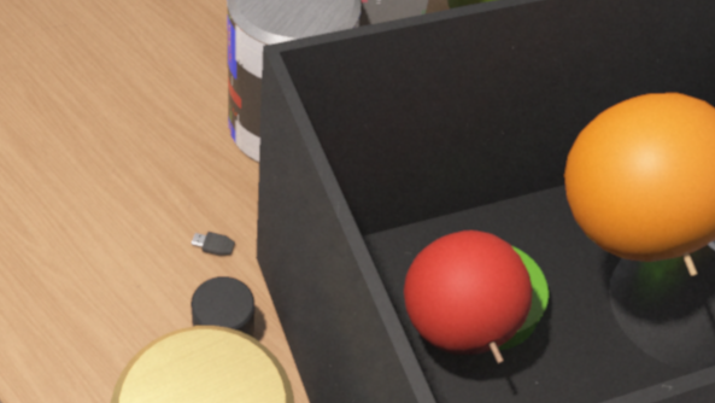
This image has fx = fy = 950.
nearest pick (the spot at [493, 68], the spot at [318, 158]): The spot at [318, 158].
the spot at [652, 369] depth: 52.8 centimeters.
the spot at [224, 21] z-depth: 66.0 centimeters.
